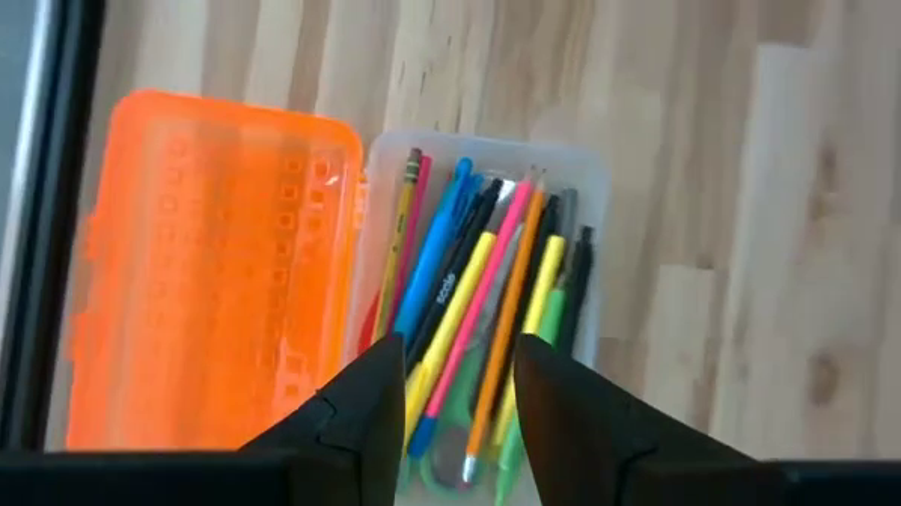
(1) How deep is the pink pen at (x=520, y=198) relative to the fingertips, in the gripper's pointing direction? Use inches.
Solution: approximately 7.2 in
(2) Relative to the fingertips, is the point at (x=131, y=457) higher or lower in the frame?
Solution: lower
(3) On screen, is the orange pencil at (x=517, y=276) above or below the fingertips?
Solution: above
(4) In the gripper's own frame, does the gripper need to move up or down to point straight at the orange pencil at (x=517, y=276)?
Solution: down
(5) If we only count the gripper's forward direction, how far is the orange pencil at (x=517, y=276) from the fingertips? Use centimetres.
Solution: approximately 16.8 cm
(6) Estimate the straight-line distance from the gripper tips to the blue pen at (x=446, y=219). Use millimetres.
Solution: approximately 176 mm
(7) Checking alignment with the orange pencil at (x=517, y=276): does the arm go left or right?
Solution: right
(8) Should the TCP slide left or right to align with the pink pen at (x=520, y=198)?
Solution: right
